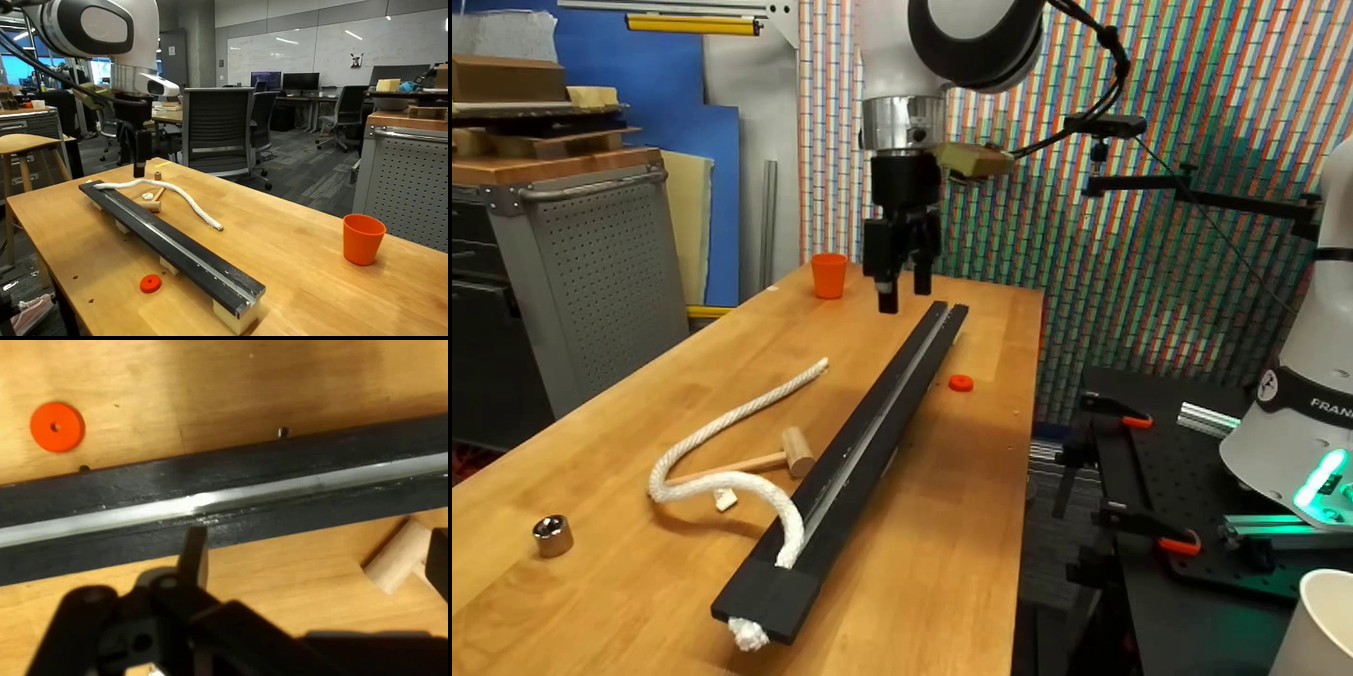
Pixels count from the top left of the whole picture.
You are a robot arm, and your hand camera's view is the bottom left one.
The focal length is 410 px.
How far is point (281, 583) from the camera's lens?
0.36m

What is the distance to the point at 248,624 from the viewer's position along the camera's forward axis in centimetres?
9.0

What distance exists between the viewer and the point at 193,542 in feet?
0.47

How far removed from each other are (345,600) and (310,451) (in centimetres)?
15.8

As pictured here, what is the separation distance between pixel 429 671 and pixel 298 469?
8.18 inches

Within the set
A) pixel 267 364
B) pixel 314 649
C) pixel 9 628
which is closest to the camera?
pixel 314 649

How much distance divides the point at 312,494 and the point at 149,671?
0.22m

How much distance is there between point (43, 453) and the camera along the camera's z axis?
12.92 inches

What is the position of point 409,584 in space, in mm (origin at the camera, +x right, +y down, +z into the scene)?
(167, 69, 367)

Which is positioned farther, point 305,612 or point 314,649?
point 305,612

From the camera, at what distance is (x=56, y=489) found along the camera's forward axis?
277 millimetres

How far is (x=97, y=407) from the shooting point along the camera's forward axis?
0.32 metres

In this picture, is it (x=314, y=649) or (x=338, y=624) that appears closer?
(x=314, y=649)

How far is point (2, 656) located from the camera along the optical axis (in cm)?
36.7

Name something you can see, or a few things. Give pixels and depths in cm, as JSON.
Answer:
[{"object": "wooden mallet", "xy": [399, 556], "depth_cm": 34.4}]

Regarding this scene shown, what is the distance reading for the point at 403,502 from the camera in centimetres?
29.5

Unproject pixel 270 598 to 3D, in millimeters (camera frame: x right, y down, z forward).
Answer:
(41, 80, 365)

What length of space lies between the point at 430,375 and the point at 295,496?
15.7 centimetres
